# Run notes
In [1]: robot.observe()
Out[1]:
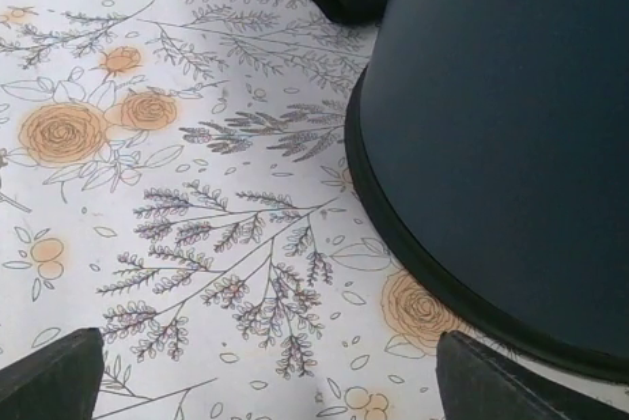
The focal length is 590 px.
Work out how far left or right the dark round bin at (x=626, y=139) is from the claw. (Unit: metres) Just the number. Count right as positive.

+0.096

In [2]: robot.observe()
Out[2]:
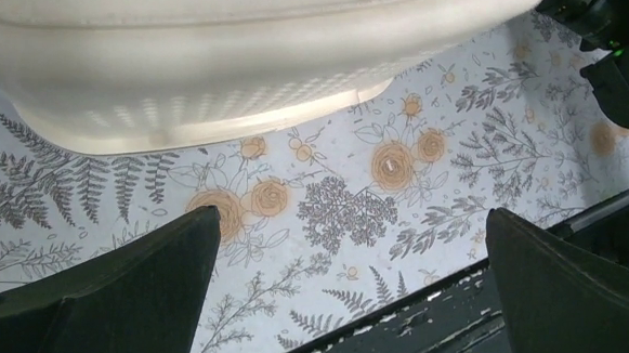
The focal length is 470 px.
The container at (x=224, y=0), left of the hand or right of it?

left

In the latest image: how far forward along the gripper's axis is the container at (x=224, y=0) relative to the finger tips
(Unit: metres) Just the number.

0.038

